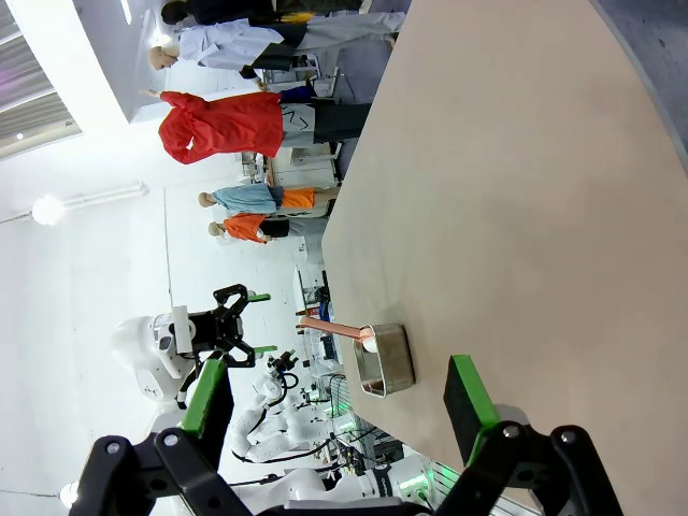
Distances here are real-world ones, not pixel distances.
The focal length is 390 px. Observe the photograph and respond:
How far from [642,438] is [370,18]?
8.239ft

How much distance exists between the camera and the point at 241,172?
5.647 m

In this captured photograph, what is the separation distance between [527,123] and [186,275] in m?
5.570

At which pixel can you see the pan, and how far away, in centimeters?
(386, 357), 60.2 centimeters

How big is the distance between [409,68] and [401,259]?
0.947ft

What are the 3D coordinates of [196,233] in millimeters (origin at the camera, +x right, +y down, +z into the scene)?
(-2210, -452, 5477)

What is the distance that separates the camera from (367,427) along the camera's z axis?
2032 millimetres

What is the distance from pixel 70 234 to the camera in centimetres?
469.8

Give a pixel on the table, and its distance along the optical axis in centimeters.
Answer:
(516, 194), 31.0 centimeters

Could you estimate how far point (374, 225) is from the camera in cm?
71.6

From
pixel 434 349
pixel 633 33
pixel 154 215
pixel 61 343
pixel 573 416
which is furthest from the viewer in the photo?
pixel 154 215

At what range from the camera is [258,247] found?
5709 millimetres

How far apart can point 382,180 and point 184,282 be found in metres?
5.193

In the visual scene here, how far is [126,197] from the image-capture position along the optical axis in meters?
5.157

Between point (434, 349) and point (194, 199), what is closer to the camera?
point (434, 349)

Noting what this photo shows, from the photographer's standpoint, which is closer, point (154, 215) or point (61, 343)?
point (61, 343)

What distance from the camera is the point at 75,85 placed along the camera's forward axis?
2.961 m

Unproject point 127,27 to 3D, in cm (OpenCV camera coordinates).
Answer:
(-249.5, -270.6, 337.8)

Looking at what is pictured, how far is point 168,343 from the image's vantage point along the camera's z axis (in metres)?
0.592
